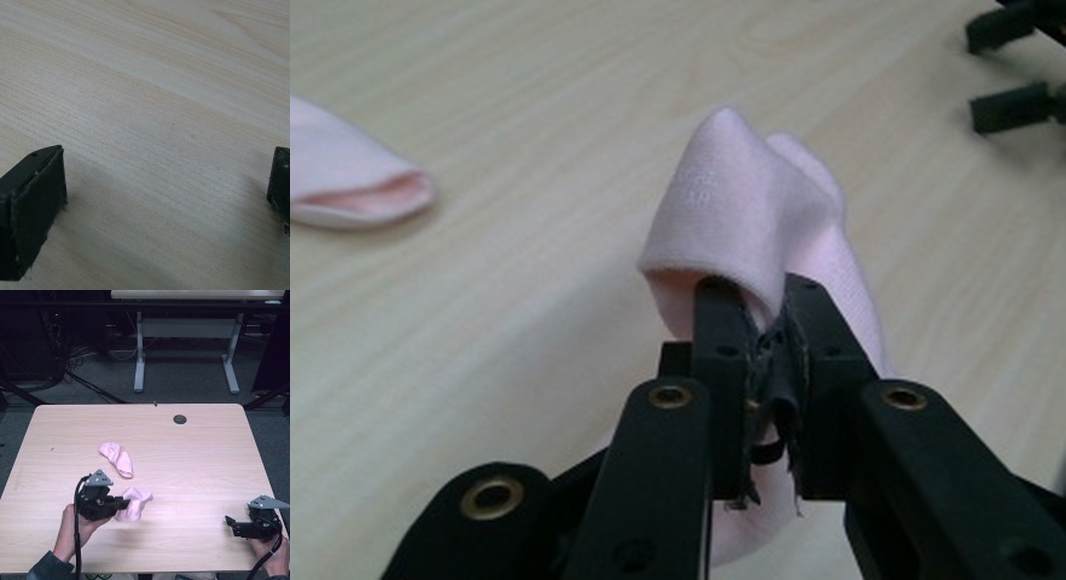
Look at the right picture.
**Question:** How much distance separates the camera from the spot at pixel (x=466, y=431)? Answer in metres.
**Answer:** 0.18

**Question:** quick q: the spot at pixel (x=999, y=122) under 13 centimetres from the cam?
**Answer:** no

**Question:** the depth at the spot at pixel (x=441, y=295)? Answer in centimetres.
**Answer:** 21

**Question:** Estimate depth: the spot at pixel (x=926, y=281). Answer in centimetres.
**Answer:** 25

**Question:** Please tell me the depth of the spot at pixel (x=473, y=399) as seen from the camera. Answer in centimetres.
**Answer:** 19

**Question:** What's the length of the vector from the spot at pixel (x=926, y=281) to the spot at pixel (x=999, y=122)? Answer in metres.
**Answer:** 0.13

